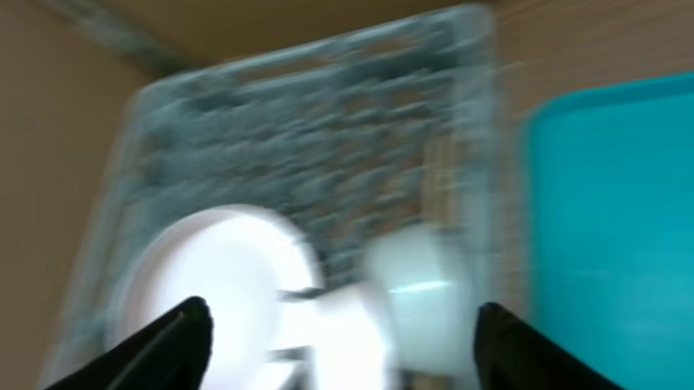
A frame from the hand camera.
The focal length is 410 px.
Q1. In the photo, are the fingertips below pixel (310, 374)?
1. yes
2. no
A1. 2.

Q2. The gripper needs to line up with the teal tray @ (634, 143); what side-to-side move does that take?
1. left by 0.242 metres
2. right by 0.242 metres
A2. 2.

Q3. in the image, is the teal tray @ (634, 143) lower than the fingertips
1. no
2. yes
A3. 1.

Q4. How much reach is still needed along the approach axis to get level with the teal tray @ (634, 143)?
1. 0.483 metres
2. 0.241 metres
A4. 2.

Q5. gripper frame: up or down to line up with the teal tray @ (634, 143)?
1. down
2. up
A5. 1.

